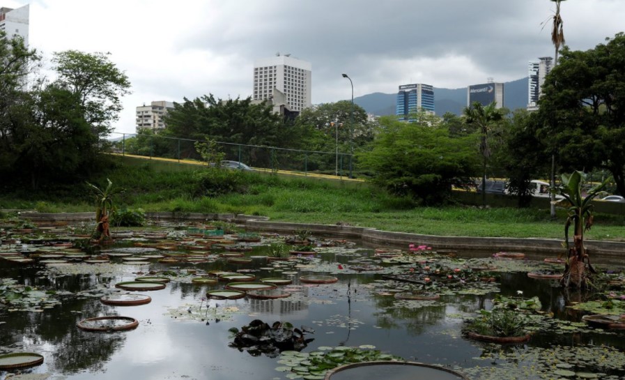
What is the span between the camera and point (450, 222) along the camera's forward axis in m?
21.1

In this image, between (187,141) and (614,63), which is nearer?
(614,63)

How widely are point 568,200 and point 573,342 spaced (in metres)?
3.68

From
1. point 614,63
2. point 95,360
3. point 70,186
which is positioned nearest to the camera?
point 95,360

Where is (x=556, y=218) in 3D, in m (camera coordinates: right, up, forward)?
(9.99, -1.17, 23.55)

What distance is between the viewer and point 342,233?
19375 mm

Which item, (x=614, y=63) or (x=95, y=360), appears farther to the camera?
(x=614, y=63)

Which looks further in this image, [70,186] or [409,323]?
[70,186]

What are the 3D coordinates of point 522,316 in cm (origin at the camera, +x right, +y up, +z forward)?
(253, -152, 693)

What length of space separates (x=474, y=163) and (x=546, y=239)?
14.5 meters

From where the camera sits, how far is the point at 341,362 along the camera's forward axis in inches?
197

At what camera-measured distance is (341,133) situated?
203 feet

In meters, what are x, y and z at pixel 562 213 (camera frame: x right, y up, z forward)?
(11.04, -1.02, 25.38)

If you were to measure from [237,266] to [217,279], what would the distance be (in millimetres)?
1738

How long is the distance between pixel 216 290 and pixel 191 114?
43.5m

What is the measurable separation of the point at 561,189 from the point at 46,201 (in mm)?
26663

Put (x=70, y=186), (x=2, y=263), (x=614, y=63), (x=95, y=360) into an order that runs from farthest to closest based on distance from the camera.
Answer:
(x=70, y=186), (x=614, y=63), (x=2, y=263), (x=95, y=360)

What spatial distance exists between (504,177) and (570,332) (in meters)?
26.0

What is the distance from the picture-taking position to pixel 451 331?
6418mm

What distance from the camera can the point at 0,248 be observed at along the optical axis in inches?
513

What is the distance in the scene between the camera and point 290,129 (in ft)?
170

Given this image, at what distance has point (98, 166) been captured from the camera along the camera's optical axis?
113 ft

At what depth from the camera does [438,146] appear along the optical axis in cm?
2866
